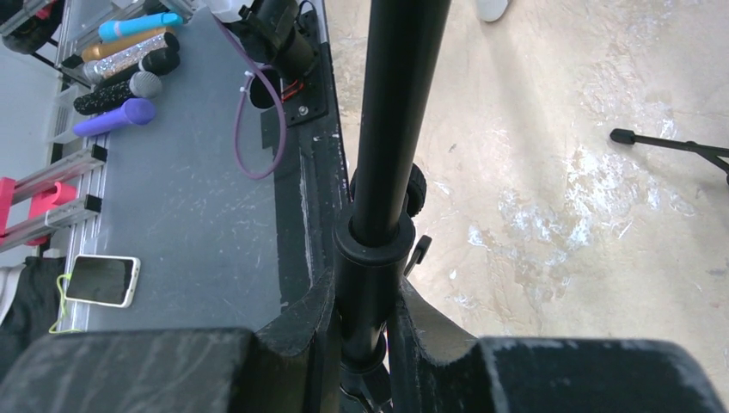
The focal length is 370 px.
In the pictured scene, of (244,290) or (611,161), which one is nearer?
(611,161)

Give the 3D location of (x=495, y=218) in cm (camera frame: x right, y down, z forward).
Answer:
(13.5, 0.8, 40.5)

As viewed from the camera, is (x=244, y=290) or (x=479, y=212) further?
(x=244, y=290)

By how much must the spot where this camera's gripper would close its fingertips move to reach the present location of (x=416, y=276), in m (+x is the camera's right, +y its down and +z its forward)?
(0.053, 0.047, 0.276)

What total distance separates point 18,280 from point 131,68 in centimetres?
55.2

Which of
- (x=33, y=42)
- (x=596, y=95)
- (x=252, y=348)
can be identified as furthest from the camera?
(x=33, y=42)

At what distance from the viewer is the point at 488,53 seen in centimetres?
46.2

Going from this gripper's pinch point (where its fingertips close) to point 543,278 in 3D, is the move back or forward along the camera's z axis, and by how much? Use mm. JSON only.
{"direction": "forward", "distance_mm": 223}

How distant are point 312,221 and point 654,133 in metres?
0.391

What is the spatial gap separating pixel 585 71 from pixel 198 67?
2.081 feet

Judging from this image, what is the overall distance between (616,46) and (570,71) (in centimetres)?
5.1

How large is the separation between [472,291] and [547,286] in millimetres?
73

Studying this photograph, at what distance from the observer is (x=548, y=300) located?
14.33 inches

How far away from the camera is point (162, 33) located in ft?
2.292

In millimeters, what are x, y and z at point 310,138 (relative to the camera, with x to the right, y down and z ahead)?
(-87, -105, 535)

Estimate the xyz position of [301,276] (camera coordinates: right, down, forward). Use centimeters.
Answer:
(-9.0, 8.3, 47.8)

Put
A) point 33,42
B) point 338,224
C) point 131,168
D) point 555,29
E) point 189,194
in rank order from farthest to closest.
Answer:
point 33,42 > point 131,168 > point 189,194 > point 555,29 > point 338,224

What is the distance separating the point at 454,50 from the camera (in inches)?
19.00

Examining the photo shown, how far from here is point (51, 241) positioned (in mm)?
773

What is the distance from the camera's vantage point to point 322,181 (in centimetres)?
50.8

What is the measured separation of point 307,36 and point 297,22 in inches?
1.20

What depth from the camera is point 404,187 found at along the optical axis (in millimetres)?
76

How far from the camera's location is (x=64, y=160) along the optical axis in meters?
0.752

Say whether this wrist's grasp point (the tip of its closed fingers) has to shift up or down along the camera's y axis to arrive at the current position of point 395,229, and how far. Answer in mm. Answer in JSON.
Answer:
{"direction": "up", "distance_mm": 22}

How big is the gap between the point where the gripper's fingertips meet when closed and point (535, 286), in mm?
283

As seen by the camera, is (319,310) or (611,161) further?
(611,161)

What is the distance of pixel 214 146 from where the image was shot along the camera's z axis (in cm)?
61.2
